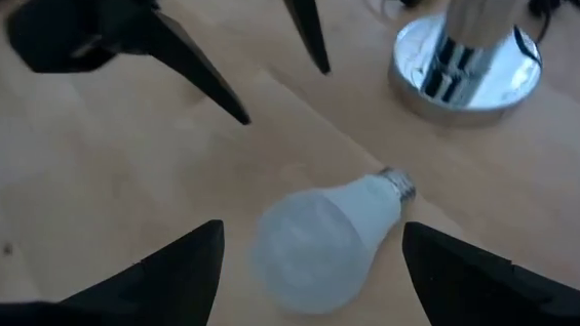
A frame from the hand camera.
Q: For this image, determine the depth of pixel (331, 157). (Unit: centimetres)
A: 22.8 centimetres
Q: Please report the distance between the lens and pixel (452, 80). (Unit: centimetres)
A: 22.0 centimetres
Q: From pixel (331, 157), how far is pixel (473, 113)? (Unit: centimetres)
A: 9.8 centimetres
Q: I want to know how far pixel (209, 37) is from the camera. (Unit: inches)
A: 12.0 inches
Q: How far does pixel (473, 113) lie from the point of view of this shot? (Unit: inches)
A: 8.7 inches
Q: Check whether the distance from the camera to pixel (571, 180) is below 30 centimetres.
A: yes
